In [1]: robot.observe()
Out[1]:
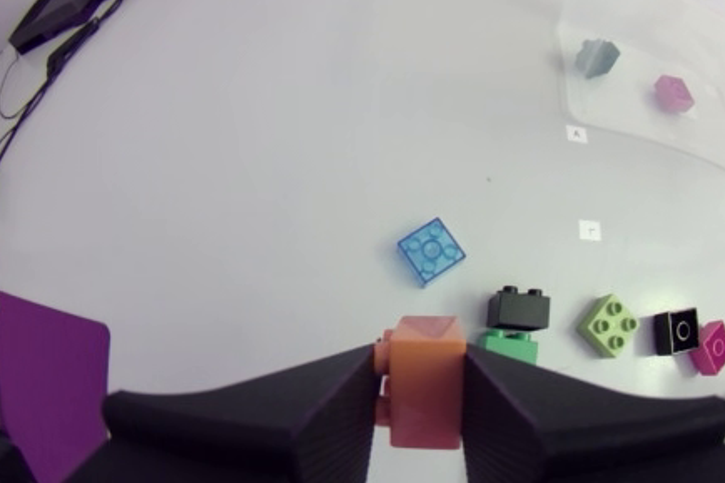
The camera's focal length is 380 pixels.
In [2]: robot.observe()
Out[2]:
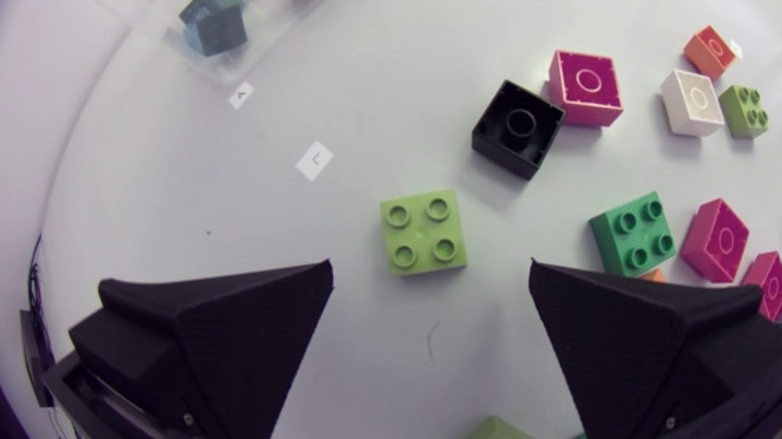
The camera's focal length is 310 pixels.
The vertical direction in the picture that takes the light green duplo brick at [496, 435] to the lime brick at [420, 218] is up.
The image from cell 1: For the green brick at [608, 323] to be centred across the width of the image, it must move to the left.
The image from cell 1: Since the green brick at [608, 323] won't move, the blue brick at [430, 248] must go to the right in the image to meet it.
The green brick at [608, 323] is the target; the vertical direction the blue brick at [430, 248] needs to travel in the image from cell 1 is down.
